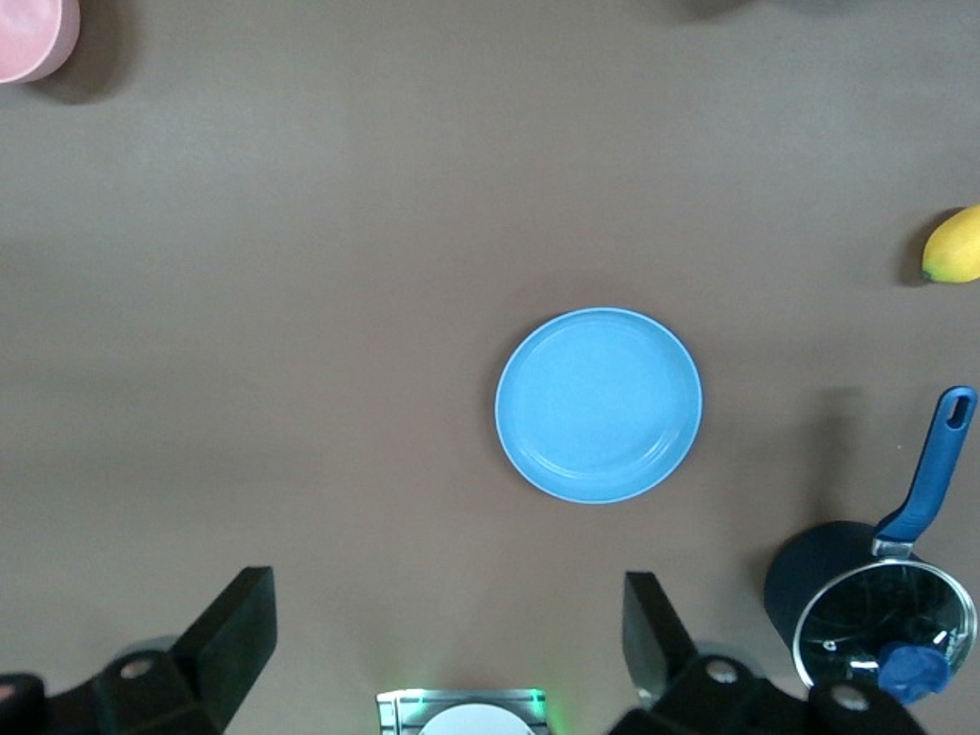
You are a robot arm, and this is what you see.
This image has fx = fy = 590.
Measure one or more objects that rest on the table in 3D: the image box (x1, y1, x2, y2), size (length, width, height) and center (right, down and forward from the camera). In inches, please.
1. blue plate: [496, 308, 703, 504], [7.7, 7.6, 0.6], [4.2, 1.6, 23.0] in

